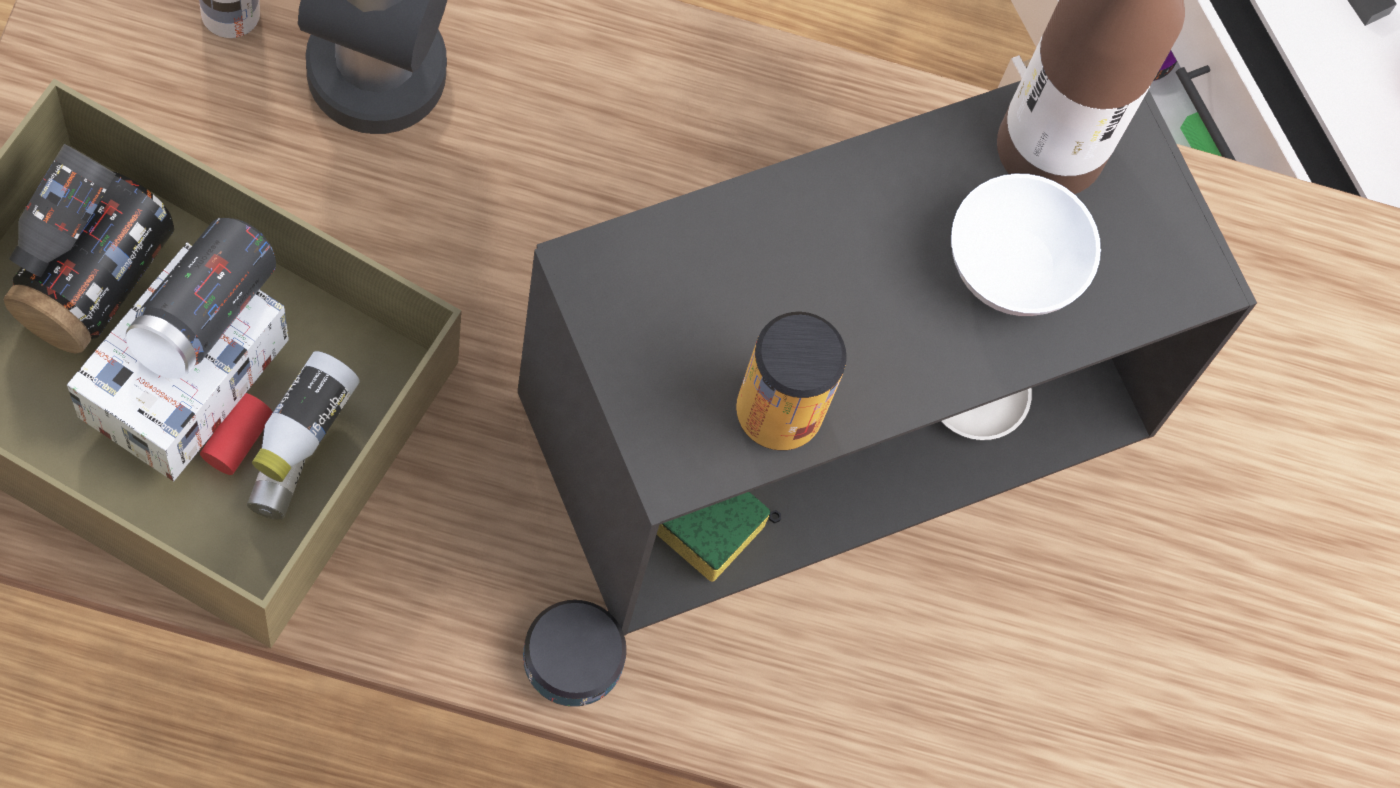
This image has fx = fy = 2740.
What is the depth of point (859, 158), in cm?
214.6
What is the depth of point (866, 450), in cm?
238.8
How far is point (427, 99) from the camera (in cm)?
243.3
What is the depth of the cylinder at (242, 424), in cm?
232.9
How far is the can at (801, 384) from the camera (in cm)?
197.0
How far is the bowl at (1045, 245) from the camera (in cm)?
208.8
